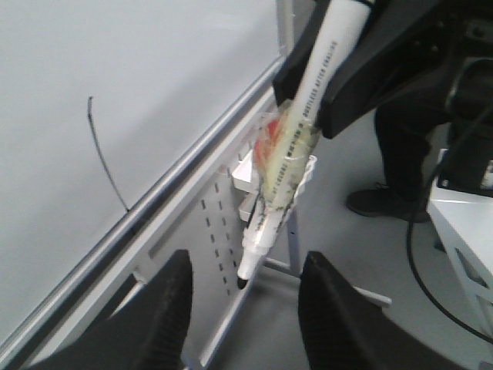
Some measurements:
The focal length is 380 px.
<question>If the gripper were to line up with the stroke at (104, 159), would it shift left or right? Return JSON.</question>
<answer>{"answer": "left"}</answer>
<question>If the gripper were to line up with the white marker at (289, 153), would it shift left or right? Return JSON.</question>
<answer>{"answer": "right"}</answer>
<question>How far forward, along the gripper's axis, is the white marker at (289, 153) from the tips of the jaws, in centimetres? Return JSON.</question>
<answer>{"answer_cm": 5.0}</answer>
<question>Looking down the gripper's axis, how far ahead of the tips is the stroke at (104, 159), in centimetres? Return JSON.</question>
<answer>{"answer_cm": 26.7}</answer>
